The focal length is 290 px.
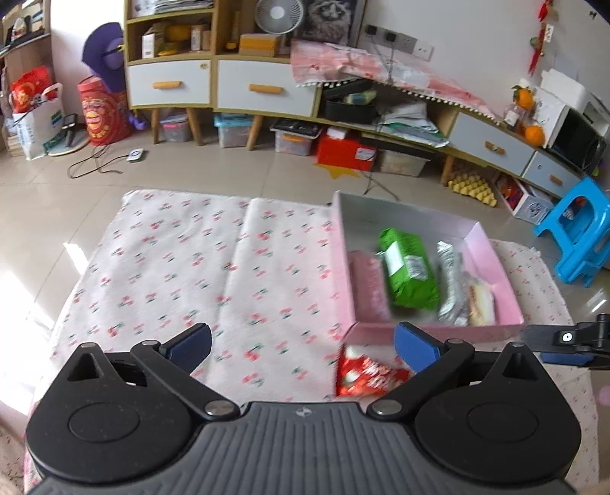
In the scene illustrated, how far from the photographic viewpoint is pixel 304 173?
1063mm

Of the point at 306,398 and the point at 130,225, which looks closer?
the point at 306,398

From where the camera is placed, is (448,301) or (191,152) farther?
(191,152)

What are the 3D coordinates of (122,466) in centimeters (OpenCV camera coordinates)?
(-3.4, 4.0, 3.5)

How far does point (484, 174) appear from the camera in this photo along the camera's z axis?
4.327ft

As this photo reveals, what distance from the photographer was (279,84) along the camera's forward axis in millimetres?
870

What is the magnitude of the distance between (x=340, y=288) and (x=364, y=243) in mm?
107

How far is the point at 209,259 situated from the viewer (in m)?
0.33

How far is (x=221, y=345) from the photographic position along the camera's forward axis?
0.26m

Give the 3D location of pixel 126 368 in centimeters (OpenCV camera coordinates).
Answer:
(-6.0, 3.7, 7.8)

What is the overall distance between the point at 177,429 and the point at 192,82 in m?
1.13

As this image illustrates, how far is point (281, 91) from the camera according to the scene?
0.89 meters

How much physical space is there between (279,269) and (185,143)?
105.3 cm

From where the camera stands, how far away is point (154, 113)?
967 millimetres

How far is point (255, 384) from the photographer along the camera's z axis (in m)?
0.24

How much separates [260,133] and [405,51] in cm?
75.9

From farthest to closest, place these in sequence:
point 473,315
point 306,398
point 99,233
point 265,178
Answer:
point 265,178
point 99,233
point 473,315
point 306,398

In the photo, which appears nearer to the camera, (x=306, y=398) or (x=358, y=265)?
(x=306, y=398)

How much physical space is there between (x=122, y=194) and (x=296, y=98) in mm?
717

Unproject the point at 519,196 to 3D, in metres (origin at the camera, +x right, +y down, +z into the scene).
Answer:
(1.121, -0.325, 1.128)

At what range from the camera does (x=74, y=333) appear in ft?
0.76

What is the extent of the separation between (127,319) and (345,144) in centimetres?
100.4

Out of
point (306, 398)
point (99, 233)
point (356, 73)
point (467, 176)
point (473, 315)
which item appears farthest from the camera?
point (467, 176)
